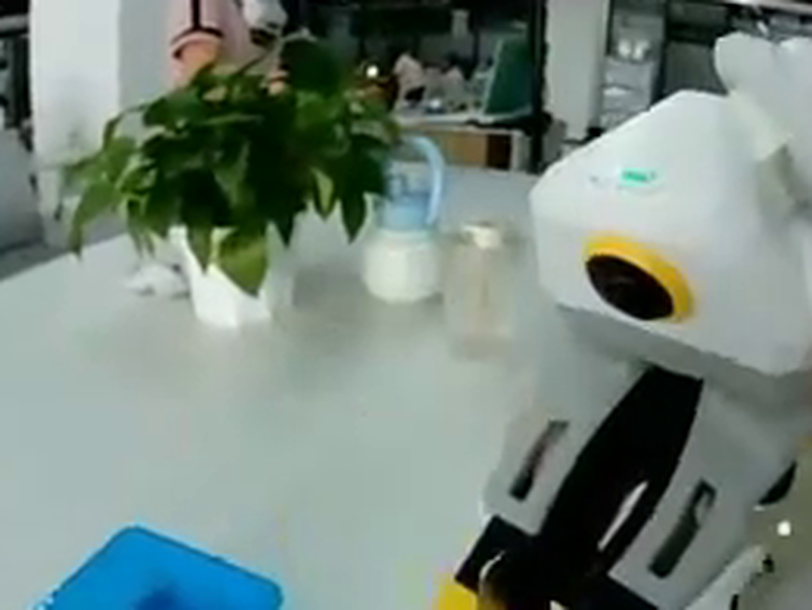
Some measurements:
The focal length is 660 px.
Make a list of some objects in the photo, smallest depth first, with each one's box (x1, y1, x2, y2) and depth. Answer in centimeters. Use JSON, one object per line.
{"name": "green potted plant", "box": [65, 40, 398, 327], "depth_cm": 58.6}
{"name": "clear glass jar", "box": [445, 221, 516, 355], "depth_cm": 65.8}
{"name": "blue and white jug", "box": [364, 137, 445, 305], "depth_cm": 80.8}

